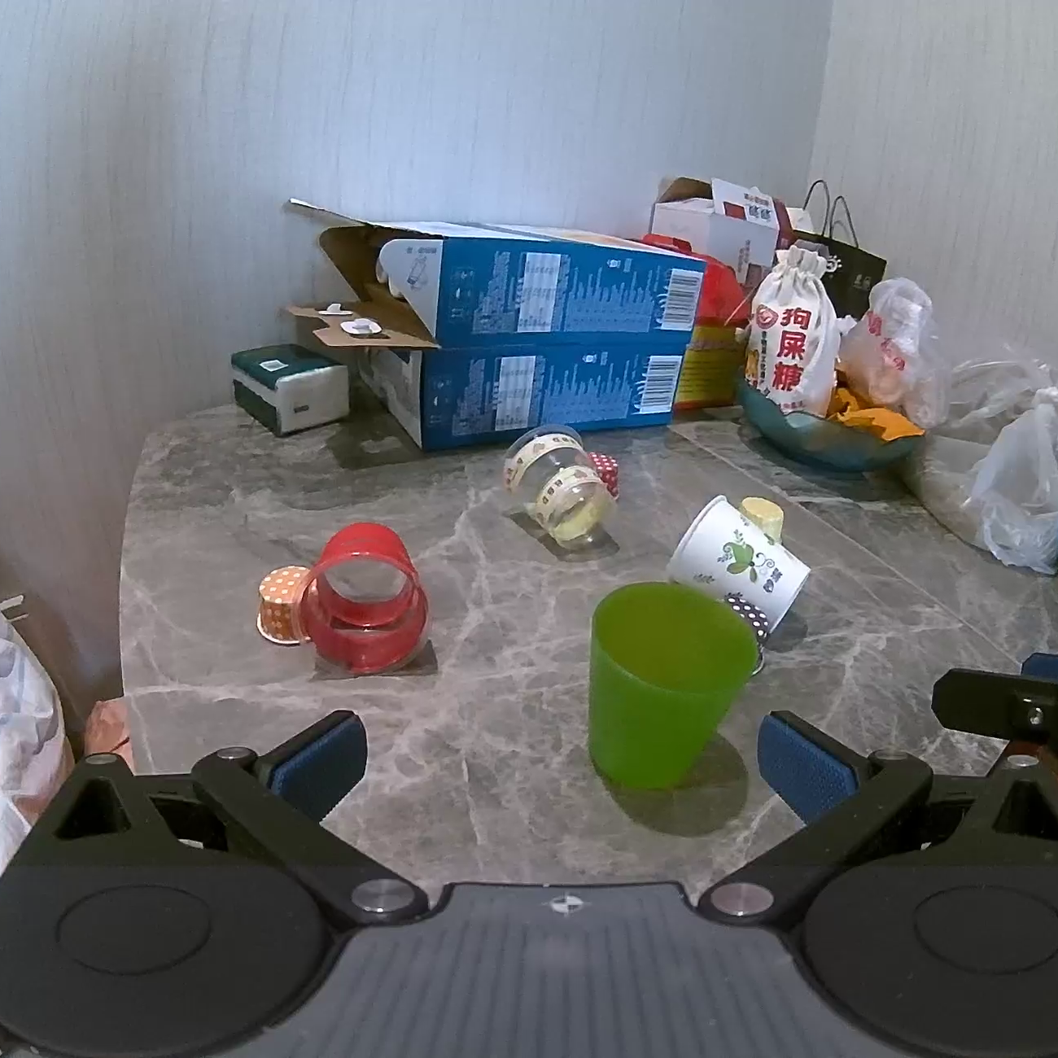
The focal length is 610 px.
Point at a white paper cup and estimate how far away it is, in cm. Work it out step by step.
Pixel: (725, 553)
Opposite edges: (687, 531), (794, 599)
Size in pixels = √((794 - 687)² + (599 - 531)²) = 127 px
Physical size ≈ 8.3 cm
Depth = focal length × physical size / size in pixels = 610 × 8.3 / 127 = 39.9 cm
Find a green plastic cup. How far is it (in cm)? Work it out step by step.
Pixel: (671, 655)
Opposite edges: (670, 786), (674, 583)
Size in pixels = √((674 - 670)² + (786 - 583)²) = 203 px
Physical size ≈ 10.1 cm
Depth = focal length × physical size / size in pixels = 610 × 10.1 / 203 = 30.3 cm
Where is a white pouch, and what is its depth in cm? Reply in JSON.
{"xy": [793, 343], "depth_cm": 58.9}
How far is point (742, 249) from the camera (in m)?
0.801
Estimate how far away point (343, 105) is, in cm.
51.2
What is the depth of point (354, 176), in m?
0.577
